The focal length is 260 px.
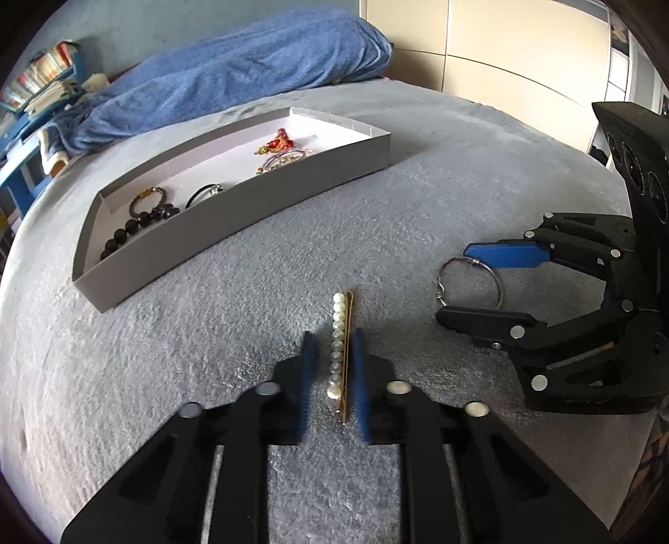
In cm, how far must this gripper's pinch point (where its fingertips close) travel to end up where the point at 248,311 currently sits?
4.9

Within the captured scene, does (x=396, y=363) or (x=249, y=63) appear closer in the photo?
(x=396, y=363)

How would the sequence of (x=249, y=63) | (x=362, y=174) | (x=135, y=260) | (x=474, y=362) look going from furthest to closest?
(x=249, y=63) → (x=362, y=174) → (x=135, y=260) → (x=474, y=362)

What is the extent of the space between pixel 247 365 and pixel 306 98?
25.41 inches

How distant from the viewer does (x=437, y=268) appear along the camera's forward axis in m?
0.151

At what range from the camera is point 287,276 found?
0.148 metres

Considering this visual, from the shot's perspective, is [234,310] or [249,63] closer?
[234,310]

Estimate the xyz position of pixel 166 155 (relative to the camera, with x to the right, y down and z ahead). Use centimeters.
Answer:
(-20.7, -14.9, 24.2)

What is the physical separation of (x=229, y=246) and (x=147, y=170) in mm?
201

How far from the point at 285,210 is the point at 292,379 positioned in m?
0.141

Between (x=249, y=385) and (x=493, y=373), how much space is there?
0.384 feet

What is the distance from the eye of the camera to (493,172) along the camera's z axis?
25.0 centimetres

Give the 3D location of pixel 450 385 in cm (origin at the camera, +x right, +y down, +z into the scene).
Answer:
(5.3, 5.0, 10.2)

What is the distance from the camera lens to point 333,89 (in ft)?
2.062

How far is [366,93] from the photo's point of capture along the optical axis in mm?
583

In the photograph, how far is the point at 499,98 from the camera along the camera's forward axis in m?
0.848

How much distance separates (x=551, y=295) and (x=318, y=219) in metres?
0.178

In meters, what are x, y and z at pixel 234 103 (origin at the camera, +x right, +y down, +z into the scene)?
(-0.331, -0.572, 0.663)

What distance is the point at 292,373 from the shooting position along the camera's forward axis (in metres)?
0.087

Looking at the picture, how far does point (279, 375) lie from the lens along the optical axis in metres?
0.085

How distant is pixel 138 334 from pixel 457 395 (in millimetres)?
177

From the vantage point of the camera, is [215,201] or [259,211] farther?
[259,211]

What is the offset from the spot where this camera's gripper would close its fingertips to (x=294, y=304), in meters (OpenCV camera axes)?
(-0.021, -0.020, 0.005)

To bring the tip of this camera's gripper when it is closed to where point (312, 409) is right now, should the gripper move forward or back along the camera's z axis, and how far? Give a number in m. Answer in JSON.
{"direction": "back", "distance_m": 0.031}

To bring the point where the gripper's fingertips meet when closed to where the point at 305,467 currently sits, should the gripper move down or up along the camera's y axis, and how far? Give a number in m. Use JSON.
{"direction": "down", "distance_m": 0.042}

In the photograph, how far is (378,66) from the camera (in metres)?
0.732

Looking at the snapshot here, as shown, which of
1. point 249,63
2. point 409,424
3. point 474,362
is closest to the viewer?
point 409,424
